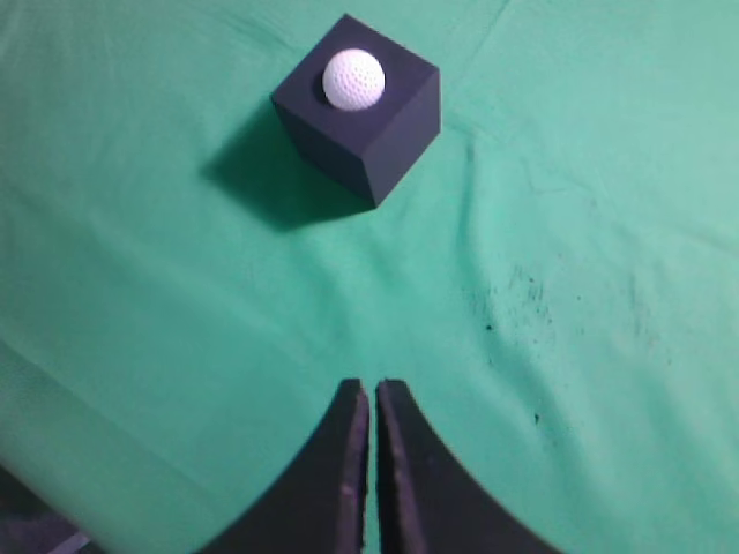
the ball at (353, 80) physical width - 4 cm
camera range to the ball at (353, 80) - 36 cm
